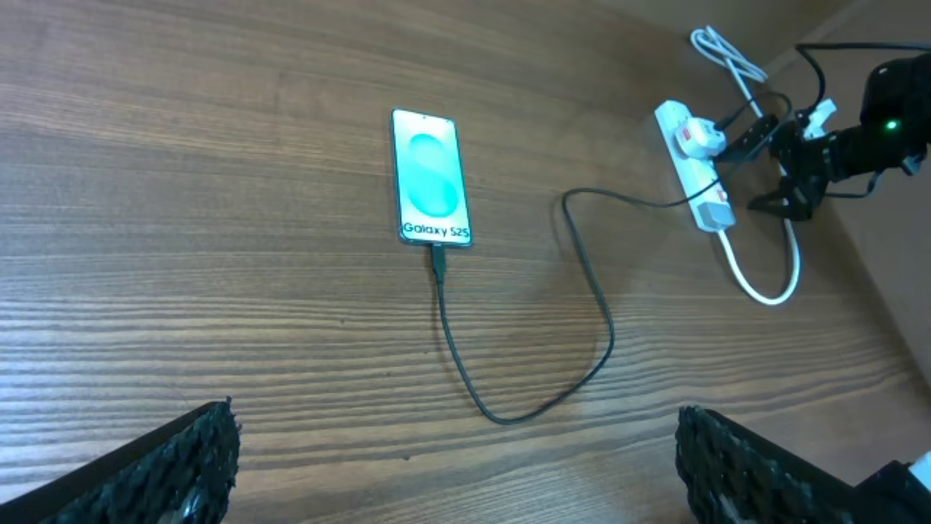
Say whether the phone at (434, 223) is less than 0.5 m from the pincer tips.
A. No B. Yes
B. Yes
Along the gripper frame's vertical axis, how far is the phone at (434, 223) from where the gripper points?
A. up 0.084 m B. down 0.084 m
B. down 0.084 m
